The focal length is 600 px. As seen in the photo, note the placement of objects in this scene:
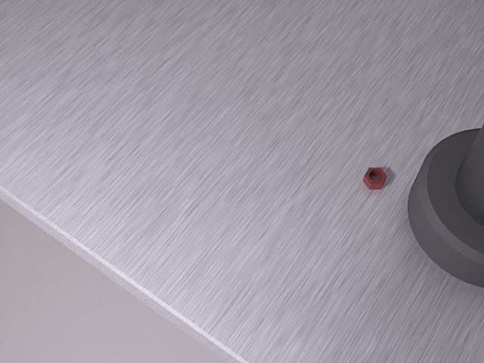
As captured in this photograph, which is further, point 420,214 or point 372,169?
point 372,169

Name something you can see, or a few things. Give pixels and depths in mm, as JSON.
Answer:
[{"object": "nut", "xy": [377, 173], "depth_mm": 393}]

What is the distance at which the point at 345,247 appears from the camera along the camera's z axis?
36.9 centimetres

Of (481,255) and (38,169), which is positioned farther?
(38,169)

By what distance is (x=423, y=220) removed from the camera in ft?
1.147

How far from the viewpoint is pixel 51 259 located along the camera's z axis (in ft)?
3.766

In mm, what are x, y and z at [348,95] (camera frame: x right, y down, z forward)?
(76, -61, 430)

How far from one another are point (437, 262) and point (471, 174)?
6.0 centimetres

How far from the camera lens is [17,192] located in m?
0.390

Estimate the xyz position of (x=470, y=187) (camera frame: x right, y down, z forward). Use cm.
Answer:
(12.4, 0.3, 32.8)

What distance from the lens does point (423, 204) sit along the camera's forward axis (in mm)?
347

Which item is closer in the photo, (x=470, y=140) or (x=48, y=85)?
(x=470, y=140)

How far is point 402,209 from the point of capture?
15.07 inches

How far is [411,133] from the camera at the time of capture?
1.356 feet

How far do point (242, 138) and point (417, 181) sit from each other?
0.395 ft

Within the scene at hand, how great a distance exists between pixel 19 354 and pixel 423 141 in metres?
0.888

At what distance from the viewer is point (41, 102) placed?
1.404 feet

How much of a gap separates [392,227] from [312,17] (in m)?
0.187
